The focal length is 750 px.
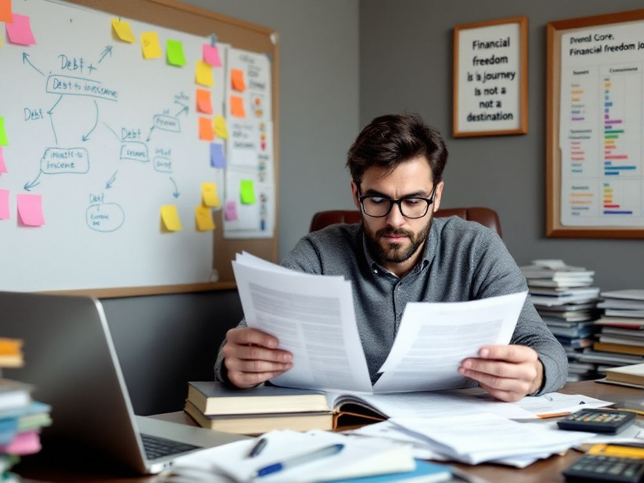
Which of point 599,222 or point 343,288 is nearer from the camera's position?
point 343,288

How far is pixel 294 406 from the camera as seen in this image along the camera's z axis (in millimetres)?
1188

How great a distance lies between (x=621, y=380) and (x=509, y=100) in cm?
160

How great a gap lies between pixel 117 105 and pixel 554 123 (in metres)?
1.56

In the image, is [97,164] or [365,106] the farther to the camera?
[365,106]

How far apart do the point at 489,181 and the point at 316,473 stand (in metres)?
2.28

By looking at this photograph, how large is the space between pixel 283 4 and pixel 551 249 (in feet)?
4.55

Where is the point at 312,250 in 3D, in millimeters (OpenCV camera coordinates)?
(-23, 23, 1893)

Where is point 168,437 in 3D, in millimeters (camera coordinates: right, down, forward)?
(-223, 284, 1101)

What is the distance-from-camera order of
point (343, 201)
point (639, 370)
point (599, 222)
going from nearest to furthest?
point (639, 370) → point (599, 222) → point (343, 201)

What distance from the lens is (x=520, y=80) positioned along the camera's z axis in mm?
2852

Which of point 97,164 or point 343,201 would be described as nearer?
point 97,164

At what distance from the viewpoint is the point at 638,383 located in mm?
1488

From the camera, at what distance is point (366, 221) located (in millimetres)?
1759

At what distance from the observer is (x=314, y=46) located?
3.05 meters

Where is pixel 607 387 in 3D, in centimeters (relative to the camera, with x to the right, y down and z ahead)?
(58, 30, 151)

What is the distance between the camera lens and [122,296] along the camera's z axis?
2280mm

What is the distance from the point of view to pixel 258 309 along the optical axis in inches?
50.9

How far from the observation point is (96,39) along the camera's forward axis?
219 centimetres

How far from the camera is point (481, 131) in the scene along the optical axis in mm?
2948

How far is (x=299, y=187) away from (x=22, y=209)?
121 cm

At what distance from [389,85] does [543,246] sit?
3.17 feet

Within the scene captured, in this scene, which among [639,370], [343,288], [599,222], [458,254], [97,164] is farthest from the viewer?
[599,222]
